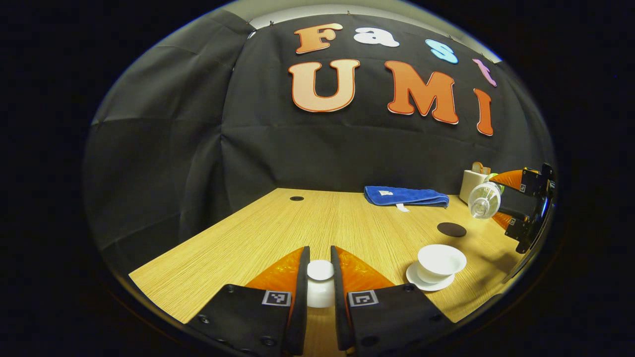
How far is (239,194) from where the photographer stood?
725 millimetres

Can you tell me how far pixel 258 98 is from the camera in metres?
0.616

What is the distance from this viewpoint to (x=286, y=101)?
63.2 centimetres

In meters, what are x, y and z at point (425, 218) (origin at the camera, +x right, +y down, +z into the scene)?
(0.355, 0.136, 0.425)

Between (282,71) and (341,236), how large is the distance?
0.831 m

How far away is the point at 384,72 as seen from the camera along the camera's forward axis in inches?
20.04

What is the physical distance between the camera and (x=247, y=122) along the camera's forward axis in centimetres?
63.6

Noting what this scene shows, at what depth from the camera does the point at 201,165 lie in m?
0.511

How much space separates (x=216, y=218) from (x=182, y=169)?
1.037 ft

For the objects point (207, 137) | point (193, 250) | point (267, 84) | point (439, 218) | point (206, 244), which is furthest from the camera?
point (267, 84)

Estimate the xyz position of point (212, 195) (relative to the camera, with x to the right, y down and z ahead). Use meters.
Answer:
(-0.468, 0.066, 0.591)

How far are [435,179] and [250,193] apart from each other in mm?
925

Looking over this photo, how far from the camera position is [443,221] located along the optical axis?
1.246ft

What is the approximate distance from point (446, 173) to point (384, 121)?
43.6 centimetres

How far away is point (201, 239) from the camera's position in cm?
27.2

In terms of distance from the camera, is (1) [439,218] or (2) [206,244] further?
(1) [439,218]

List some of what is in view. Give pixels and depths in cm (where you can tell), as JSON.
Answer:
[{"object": "cup", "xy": [441, 260]}, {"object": "white lid", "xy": [321, 270], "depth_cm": 10.3}, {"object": "table", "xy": [277, 228], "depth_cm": 38.9}, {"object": "dark coaster", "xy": [451, 229]}, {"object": "blue towel", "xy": [406, 196], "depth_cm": 59.1}]
